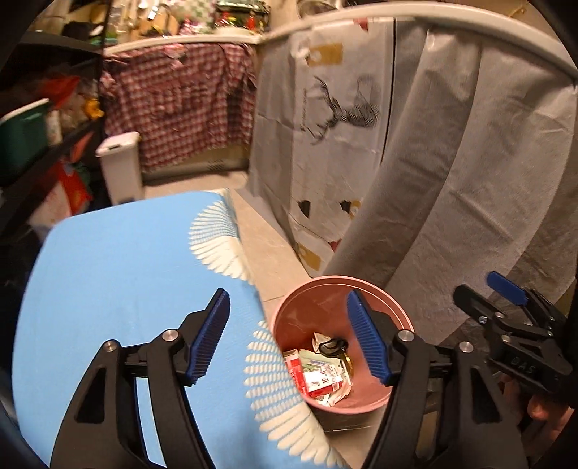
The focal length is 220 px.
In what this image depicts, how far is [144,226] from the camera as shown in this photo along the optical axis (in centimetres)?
37.8

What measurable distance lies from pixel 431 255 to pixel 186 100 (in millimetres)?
1175

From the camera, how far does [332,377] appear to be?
1.272ft

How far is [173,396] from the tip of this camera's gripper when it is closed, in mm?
94

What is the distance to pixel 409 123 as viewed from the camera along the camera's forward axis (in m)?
0.299

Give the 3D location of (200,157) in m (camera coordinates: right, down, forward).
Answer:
(-0.522, -0.456, 1.181)

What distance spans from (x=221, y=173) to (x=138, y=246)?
3.444 feet

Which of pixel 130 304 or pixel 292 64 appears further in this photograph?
pixel 292 64

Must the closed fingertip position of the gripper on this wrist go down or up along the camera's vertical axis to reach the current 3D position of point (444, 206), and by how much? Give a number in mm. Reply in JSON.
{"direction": "up", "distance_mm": 84}

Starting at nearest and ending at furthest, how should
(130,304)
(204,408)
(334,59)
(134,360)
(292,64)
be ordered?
(134,360) < (204,408) < (130,304) < (334,59) < (292,64)

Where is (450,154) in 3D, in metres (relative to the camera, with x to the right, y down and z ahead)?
(0.268, -0.134, 0.282)

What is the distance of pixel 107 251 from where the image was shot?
0.308 metres

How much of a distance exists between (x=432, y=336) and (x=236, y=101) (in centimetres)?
125.9

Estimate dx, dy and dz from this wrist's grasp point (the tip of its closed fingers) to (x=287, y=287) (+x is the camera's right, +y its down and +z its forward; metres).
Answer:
(-0.007, 0.138, 0.589)

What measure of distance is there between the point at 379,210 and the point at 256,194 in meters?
0.796

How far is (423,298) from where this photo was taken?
14.22 inches

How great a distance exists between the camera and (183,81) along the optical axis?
2.642 ft

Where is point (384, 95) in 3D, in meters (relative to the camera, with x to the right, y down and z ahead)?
(0.190, -0.279, 0.350)

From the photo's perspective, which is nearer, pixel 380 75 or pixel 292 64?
pixel 380 75

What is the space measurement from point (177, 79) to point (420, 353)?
123.0 centimetres

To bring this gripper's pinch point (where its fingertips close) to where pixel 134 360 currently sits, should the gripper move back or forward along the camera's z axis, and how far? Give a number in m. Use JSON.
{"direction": "back", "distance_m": 0.073}

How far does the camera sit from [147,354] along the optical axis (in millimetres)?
57

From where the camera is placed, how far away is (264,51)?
2.619 feet

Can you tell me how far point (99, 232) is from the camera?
335mm

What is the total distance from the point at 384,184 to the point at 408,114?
0.137 m

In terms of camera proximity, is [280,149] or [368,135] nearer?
[368,135]

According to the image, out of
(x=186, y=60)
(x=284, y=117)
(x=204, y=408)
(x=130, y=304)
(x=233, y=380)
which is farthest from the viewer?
(x=186, y=60)
